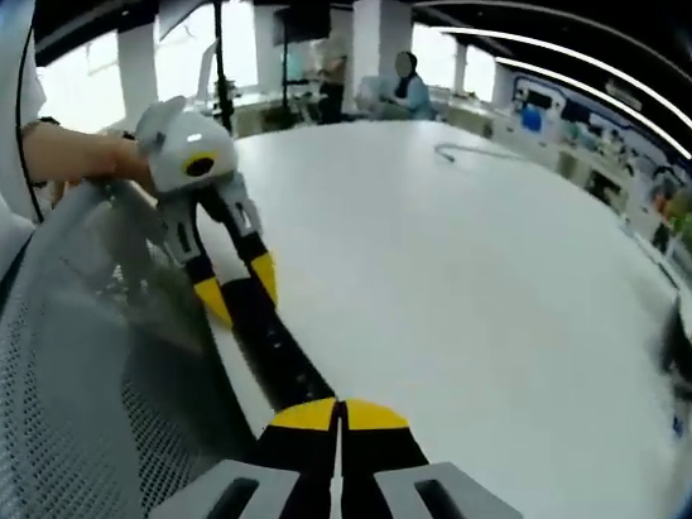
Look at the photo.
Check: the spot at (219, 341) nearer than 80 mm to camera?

no

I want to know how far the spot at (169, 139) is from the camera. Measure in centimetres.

14.8 cm

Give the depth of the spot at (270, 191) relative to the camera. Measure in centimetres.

42.9 cm

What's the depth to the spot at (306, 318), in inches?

9.1 in

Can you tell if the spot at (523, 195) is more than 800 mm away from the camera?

no

